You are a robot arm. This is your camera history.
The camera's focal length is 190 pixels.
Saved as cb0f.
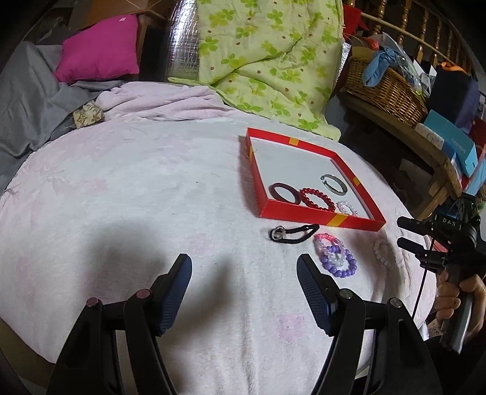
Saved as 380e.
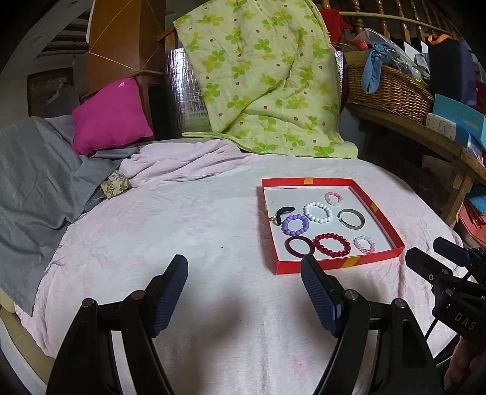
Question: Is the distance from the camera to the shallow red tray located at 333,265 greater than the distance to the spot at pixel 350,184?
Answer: No.

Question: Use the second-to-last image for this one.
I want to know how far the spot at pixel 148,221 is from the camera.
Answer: Approximately 20.5 cm.

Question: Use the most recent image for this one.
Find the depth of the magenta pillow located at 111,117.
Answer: Approximately 57.7 cm.

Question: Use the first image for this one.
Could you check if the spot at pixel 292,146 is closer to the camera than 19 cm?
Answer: No.

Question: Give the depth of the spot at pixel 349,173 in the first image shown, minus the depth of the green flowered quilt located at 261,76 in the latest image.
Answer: -33.9 cm.

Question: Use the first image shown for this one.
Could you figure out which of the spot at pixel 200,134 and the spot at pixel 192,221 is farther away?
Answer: The spot at pixel 200,134.

